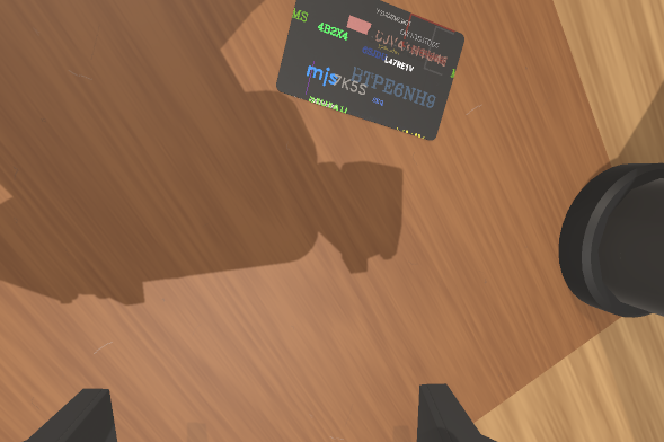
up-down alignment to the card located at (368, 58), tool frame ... 121 mm up
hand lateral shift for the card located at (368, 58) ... 40 mm right
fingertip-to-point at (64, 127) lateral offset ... 93 mm left
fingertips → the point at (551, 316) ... 206 mm
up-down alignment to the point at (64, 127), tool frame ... 88 mm up
